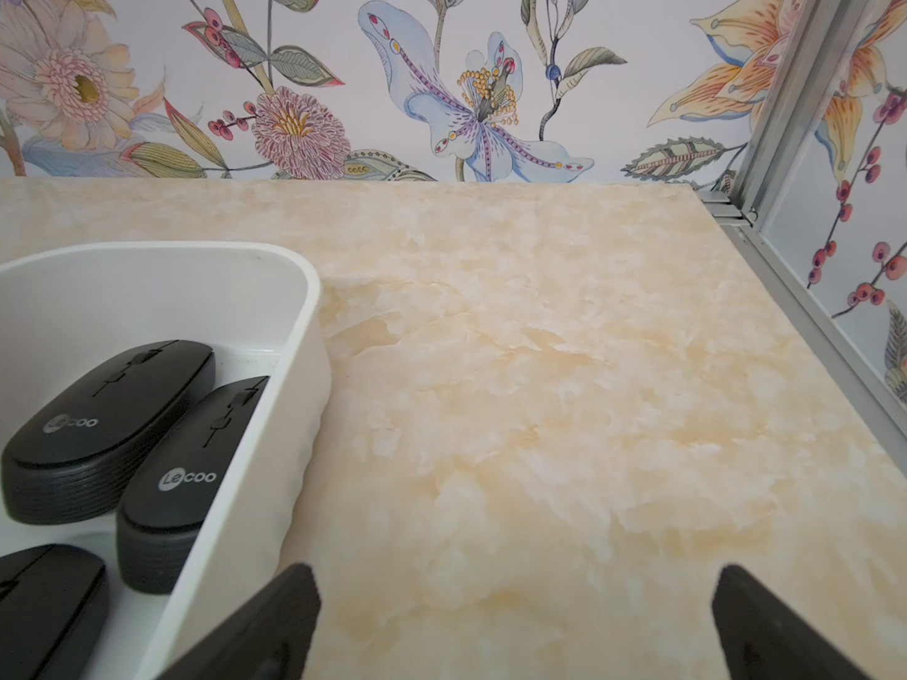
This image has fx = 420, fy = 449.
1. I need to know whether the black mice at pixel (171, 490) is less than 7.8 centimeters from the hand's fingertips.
no
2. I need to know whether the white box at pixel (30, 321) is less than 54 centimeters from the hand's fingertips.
yes
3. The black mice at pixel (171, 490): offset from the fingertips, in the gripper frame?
left 13.4 centimeters, down 2.6 centimeters and forward 5.9 centimeters
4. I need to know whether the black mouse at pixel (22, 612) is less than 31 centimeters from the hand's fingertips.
yes
